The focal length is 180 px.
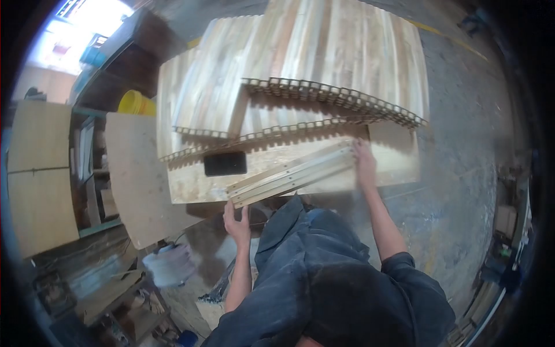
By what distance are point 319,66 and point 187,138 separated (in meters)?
0.454

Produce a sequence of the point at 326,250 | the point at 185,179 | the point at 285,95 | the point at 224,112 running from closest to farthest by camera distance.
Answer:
the point at 326,250, the point at 224,112, the point at 285,95, the point at 185,179

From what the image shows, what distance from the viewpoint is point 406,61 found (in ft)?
1.045

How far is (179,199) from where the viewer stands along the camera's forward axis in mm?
645

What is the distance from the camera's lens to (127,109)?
50.96 inches

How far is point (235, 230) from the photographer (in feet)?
1.738

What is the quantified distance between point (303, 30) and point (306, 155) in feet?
1.281

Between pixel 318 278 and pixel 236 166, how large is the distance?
17.75 inches

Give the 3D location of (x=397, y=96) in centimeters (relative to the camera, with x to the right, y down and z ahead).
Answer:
(32.8, -22.6, 34.1)

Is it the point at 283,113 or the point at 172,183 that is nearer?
the point at 283,113

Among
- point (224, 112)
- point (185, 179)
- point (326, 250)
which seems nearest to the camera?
point (326, 250)

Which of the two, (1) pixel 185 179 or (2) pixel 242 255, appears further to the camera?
(1) pixel 185 179

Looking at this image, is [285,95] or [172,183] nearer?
[285,95]

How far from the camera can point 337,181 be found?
56.1cm

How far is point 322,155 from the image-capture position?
0.542 m

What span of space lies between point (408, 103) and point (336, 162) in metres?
0.296

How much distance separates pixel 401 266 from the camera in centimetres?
27.5

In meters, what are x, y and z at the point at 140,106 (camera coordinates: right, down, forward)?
(-1.314, -0.763, 1.293)

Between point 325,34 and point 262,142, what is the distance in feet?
1.314

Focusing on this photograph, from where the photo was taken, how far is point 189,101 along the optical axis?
1.447 feet

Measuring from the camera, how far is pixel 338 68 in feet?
1.169

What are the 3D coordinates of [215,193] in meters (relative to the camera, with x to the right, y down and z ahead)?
(-0.205, 0.038, 0.621)

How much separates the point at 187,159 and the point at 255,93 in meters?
0.352
